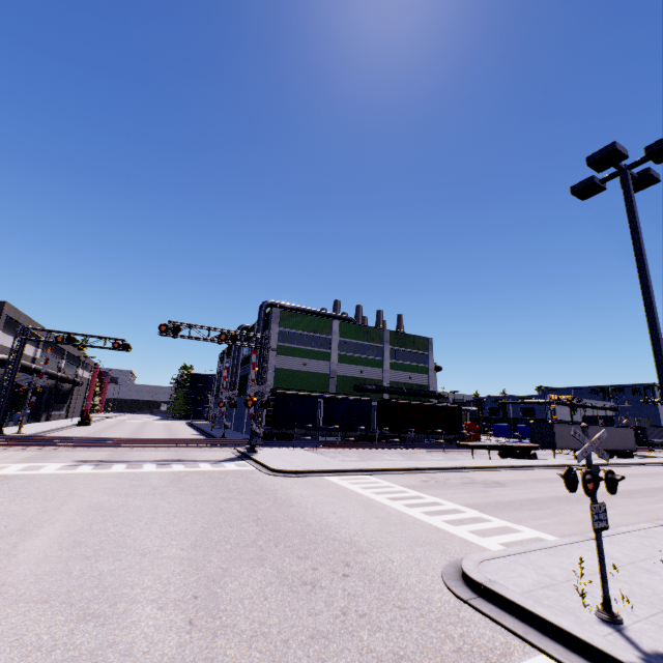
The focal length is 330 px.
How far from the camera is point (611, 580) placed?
260 inches

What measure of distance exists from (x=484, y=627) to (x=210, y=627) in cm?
428

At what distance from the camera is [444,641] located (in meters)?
4.91

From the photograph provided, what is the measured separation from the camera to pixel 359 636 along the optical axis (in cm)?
492

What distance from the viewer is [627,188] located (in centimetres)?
900

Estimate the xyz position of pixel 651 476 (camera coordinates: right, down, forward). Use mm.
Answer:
(24358, 11014, 25266)

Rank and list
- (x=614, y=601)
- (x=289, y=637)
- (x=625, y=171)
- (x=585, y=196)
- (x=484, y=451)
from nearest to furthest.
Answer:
(x=289, y=637), (x=614, y=601), (x=625, y=171), (x=585, y=196), (x=484, y=451)

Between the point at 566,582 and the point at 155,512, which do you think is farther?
the point at 155,512

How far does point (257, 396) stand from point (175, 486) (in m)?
11.5

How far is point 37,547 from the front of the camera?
23.9 feet

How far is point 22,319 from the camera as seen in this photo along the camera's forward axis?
32.1m

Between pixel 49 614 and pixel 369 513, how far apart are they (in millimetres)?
8598

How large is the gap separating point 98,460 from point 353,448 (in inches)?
784

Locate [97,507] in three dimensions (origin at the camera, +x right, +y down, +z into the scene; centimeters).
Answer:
(-729, 548, 1035)

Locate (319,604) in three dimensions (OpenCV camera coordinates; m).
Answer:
(-0.20, 4.69, 5.70)

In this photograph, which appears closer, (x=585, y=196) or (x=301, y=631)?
(x=301, y=631)

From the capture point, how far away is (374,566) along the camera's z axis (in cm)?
729

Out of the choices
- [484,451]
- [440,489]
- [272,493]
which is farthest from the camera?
[484,451]

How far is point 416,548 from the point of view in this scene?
8422 mm

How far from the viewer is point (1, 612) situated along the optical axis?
501 centimetres

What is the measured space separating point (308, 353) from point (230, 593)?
34.6 meters

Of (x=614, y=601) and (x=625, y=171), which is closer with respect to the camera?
(x=614, y=601)

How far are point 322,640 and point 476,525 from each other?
302 inches
